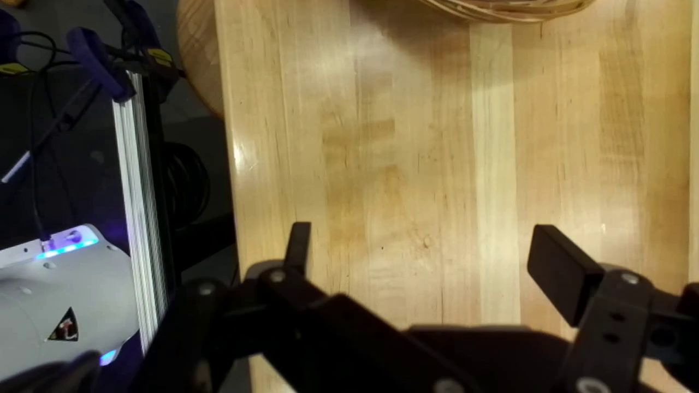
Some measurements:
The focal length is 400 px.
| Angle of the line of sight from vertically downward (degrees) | 10 |
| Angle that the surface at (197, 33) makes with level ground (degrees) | 13 |
